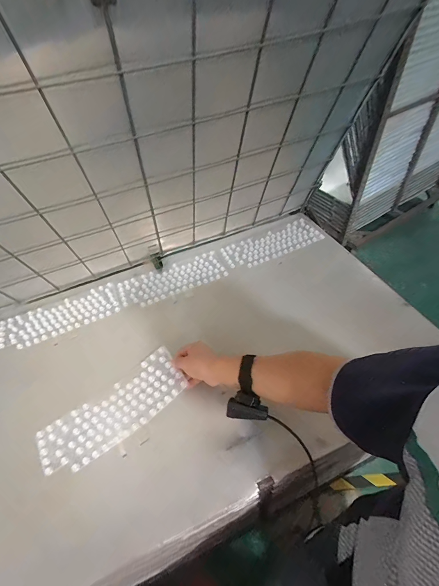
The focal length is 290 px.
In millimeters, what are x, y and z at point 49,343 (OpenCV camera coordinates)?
(-409, 121, 698)

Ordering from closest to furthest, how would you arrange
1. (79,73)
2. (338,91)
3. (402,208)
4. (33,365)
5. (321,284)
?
(79,73), (338,91), (33,365), (321,284), (402,208)

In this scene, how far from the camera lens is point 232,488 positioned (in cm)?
48.9

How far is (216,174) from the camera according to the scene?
618 mm

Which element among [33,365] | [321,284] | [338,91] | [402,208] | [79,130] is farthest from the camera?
[402,208]

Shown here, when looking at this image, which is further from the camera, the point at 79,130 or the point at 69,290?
the point at 69,290

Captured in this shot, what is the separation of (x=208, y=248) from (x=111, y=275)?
28.9 centimetres

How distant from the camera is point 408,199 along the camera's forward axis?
4.987 ft

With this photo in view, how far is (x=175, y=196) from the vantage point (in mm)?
636

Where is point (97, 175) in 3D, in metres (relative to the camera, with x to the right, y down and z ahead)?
(-0.207, -0.199, 0.492)

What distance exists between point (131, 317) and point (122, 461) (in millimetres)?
327

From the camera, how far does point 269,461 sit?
50.5 cm

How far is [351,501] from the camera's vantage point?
450 mm

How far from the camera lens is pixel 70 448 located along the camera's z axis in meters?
0.54

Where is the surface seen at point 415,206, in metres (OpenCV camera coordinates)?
(1.062, -0.466, 1.575)

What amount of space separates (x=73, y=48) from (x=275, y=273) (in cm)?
60.3

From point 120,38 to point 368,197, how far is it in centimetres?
133.8

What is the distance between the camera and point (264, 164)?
65.1 centimetres

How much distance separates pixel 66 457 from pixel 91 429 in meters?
0.06

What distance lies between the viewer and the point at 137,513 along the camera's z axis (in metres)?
0.47

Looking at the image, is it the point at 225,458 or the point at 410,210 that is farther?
the point at 410,210

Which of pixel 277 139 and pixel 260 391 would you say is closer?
pixel 260 391

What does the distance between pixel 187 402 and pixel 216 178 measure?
1.541 ft
